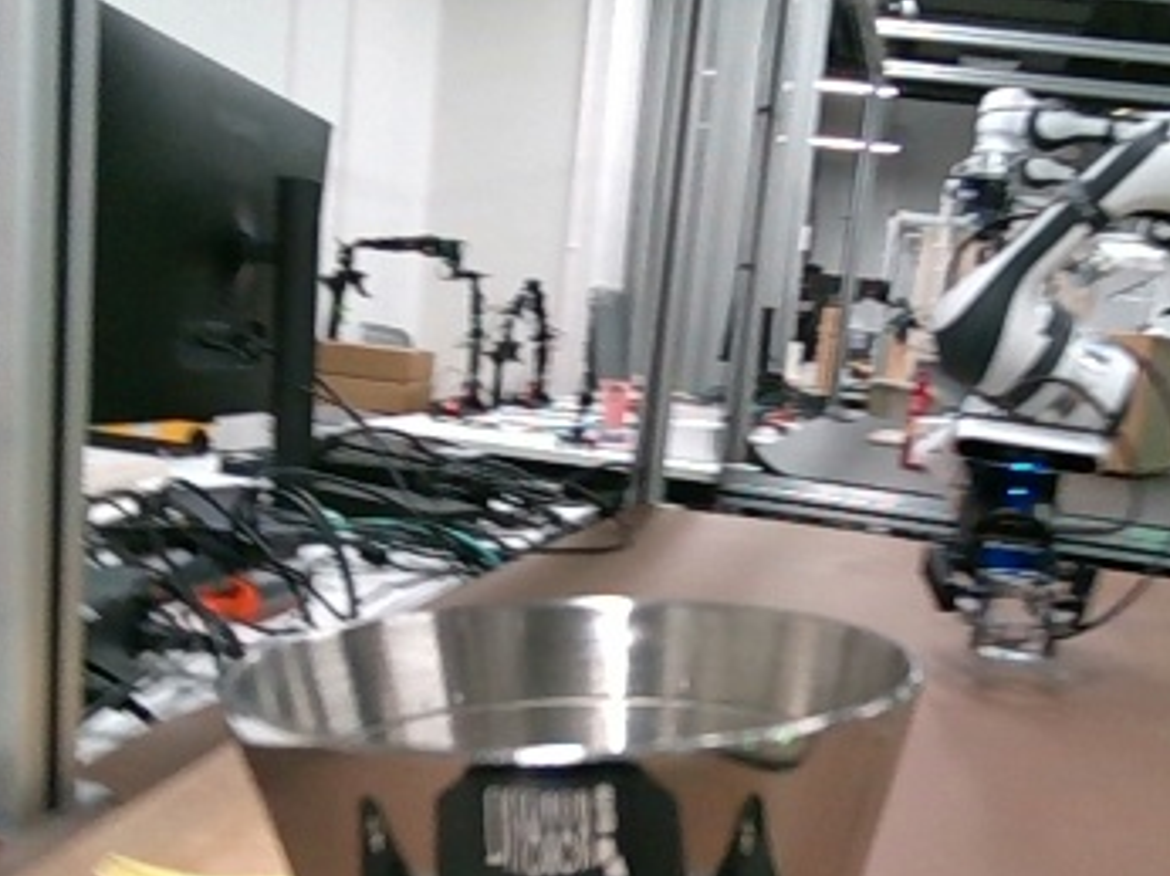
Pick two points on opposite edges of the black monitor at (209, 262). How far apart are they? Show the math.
Real size ≈ 31.7 cm
Opposite edges: (205, 422), (214, 64)
Apparent size = √((214 - 205)² + (422 - 64)²) = 358 px
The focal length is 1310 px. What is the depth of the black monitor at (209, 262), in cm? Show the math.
Depth = focal length × real size / apparent size = 1310 × 31.7 / 358 = 116.0 cm
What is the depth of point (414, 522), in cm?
125.4
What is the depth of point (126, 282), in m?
1.04
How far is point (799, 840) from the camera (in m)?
0.08
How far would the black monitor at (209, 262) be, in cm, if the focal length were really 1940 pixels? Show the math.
Depth = focal length × real size / apparent size = 1940 × 31.7 / 358 = 171.8 cm
